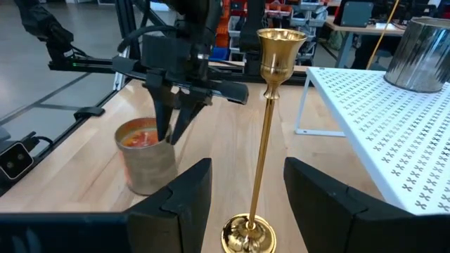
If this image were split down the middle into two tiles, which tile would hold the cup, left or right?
left
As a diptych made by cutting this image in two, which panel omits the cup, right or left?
right
